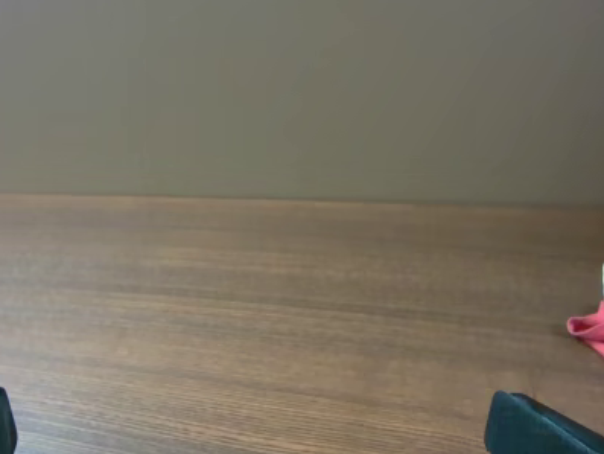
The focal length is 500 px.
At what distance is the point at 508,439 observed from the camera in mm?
91

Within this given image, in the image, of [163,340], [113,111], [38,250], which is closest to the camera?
[163,340]

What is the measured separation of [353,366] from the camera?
367 mm

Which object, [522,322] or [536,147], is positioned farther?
[536,147]

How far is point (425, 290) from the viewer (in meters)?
0.450

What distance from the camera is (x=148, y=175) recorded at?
2.161 ft

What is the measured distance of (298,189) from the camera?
63.0 centimetres

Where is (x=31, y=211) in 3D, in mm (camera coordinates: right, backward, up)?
(-374, -652, 22)

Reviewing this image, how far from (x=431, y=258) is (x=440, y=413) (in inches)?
7.76

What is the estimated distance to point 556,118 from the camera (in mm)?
538

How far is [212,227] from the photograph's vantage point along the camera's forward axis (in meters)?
0.582

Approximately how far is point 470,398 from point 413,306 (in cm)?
10.5

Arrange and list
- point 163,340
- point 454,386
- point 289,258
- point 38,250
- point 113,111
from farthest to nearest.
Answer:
point 113,111 → point 38,250 → point 289,258 → point 163,340 → point 454,386

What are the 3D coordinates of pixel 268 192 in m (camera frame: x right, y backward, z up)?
(-0.045, -0.641, 0.044)

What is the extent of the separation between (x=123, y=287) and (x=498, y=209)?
0.423 m

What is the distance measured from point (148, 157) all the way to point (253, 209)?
162 millimetres

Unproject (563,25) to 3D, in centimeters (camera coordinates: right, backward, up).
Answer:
(25.0, -49.6, 19.4)

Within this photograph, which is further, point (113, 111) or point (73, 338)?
point (113, 111)

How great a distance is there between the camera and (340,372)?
0.362 m

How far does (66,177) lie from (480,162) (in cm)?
54.9

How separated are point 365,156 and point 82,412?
40.8 centimetres

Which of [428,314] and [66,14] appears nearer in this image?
[428,314]

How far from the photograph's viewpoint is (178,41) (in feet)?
1.849
